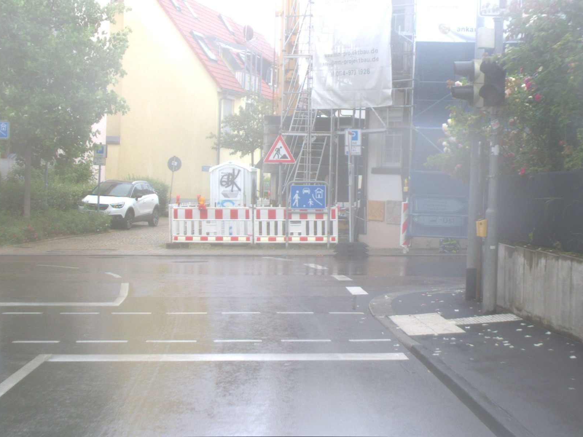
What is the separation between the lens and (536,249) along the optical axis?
46.4ft

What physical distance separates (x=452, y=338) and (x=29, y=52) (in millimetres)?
24992

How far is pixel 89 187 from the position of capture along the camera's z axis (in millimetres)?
42178

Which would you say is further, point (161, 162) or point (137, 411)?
point (161, 162)

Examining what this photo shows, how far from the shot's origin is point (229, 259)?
3184 cm

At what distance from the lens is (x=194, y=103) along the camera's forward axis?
2265 inches

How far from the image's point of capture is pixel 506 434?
7811 millimetres

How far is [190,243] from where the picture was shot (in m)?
32.1

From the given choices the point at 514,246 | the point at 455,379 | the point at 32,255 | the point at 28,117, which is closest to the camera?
the point at 455,379

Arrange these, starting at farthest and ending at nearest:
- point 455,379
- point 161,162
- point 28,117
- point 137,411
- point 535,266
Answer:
point 161,162
point 28,117
point 535,266
point 455,379
point 137,411

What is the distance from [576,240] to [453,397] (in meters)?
3.56

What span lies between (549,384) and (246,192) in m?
23.6

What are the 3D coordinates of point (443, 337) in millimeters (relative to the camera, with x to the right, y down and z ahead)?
(1585, 1236, 13030)

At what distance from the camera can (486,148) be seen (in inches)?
639

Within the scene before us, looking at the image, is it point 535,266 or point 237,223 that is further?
point 237,223

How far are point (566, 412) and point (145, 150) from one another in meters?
50.8

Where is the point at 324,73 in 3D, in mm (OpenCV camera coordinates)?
(843, -3755, 32477)

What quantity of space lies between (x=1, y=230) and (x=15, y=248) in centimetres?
125

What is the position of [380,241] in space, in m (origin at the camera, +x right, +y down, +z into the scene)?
(2.30, 0.59, 32.36)

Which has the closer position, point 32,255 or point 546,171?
point 546,171

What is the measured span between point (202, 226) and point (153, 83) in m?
22.6

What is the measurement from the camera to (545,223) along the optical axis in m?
13.8

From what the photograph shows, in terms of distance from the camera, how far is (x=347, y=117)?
115 ft
